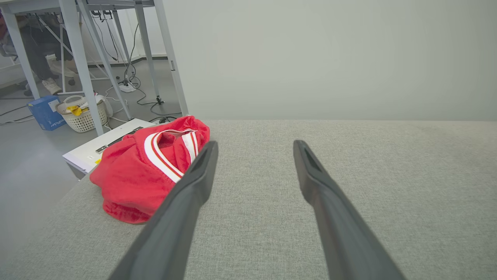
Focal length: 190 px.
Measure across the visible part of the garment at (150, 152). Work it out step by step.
True size ≈ 16.8 cm
Edges: (106, 211), (176, 119)
Size in the image = √((176 - 106)² + (211 - 119)²) = 116 px
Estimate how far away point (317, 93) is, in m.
0.599
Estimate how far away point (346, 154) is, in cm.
30.9
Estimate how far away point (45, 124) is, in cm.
107.8
